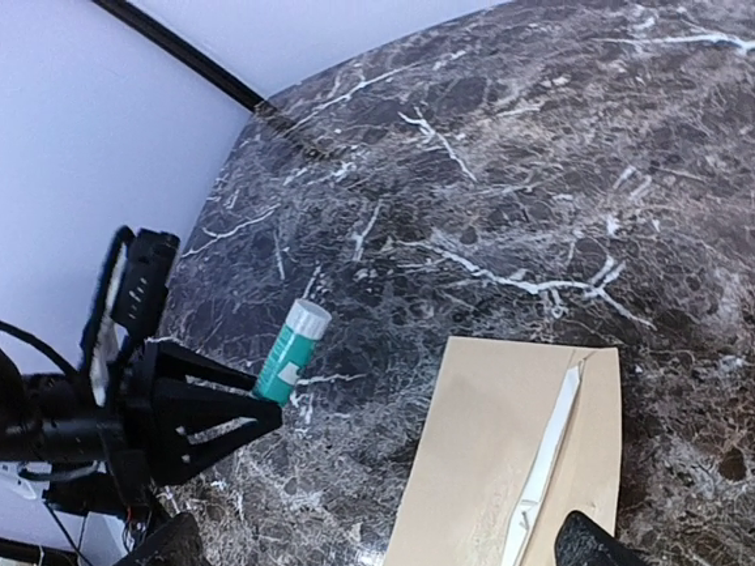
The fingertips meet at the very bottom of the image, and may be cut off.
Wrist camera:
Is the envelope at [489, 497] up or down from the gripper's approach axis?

down

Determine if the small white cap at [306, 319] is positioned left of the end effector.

yes

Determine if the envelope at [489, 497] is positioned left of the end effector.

no

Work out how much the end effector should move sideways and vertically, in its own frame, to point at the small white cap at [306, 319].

42 millimetres to the left, 25 millimetres down

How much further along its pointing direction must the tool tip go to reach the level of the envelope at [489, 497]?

117 millimetres

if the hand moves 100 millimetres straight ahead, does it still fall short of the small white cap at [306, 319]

yes

